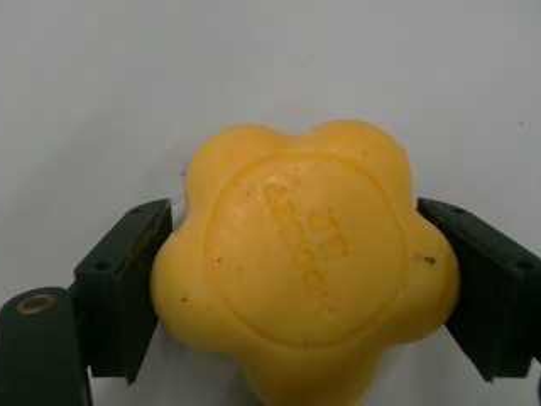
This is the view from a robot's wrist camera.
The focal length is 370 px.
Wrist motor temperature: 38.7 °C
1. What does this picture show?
A yellow flower-shaped object that looks like a bar of soap sits between two dark gripper jaws, with a plain pale surface behind it.
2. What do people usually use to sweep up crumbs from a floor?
A broom and dustpan.
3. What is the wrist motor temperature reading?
38.7 °C
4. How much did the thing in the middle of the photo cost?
I can't tell its price from the photo.
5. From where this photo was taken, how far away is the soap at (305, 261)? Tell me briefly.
Somewhere near 6.5 centimetres.
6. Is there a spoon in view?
No, there isn't.
